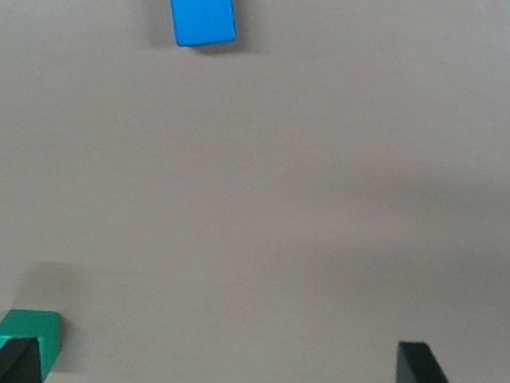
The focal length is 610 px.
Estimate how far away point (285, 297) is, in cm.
60.8
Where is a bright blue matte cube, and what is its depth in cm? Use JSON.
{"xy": [204, 5], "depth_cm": 50.2}
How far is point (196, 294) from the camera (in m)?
0.604
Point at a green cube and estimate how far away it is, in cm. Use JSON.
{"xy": [22, 322], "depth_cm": 57.4}
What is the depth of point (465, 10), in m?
0.561
